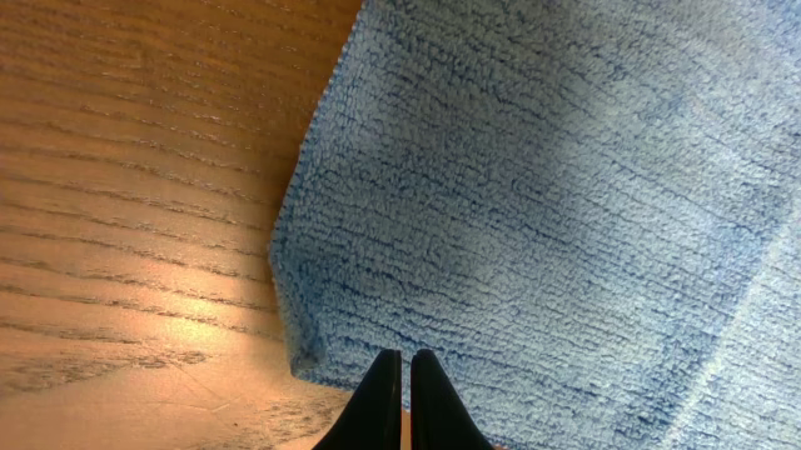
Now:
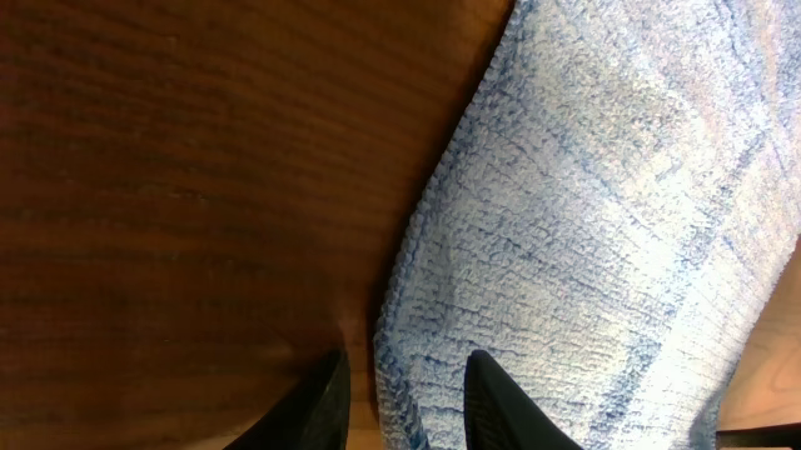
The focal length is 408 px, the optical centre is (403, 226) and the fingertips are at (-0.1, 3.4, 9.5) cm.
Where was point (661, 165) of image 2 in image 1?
[637, 98]
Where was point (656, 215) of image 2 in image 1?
[663, 164]
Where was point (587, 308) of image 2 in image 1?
[569, 270]
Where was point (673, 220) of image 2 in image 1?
[701, 173]
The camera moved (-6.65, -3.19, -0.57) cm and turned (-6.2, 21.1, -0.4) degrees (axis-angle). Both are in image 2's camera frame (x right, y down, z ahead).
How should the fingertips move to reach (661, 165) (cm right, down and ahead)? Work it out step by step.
In image 1: (637, 98)
Lens distortion: small
Corrected for the turn = (637, 98) rotated by (6.2, -21.1, 0.4) degrees = (471, 68)
Parallax in x = 471 - 661 = -190 px
Pixels from centre = 471 - 403 = 68 px
Depth = (focal length * move right - pixels from centre * move ahead) / parallax = (408 * (-6.65) - 68 * (-0.57)) / (-190) = (-2713.2 - (-38.76)) / (-190) = -2674.44 / (-190) = 14.1 cm
Right of the camera = (x - centre x) * depth / focal length = (661 - 403) * 14.1 / 408 = 8.9 cm
Down from the camera = (y - centre y) * depth / focal length = (165 - 226) * 14.1 / 408 = -2.1 cm
From the fingertips = (right, down, depth) - fingertips = (8.9, -2.1, 14.1) - (-0.1, 3.4, 9.5) = (9.0, -5.5, 4.6) cm
Would closing now pinch that exact spot? no
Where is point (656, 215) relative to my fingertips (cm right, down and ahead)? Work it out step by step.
In image 1: (663, 164)
Lens distortion: small
Corrected for the turn = (663, 164) rotated by (6.2, -21.1, 0.4) degrees = (489, 131)
Parallax in x = 489 - 656 = -167 px
Pixels from centre = 489 - 403 = 86 px
Depth = (focal length * move right - pixels from centre * move ahead) / parallax = (408 * (-6.65) - 86 * (-0.57)) / (-167) = (-2713.2 - (-49.02)) / (-167) = -2664.18 / (-167) = 16.0 cm
Right of the camera = (x - centre x) * depth / focal length = (656 - 403) * 16.0 / 408 = 9.9 cm
Down from the camera = (y - centre y) * depth / focal length = (215 - 226) * 16.0 / 408 = -0.4 cm
From the fingertips = (right, down, depth) - fingertips = (9.9, -0.4, 16.0) - (-0.1, 3.4, 9.5) = (10.0, -3.8, 6.5) cm
Would closing now pinch that exact spot? no
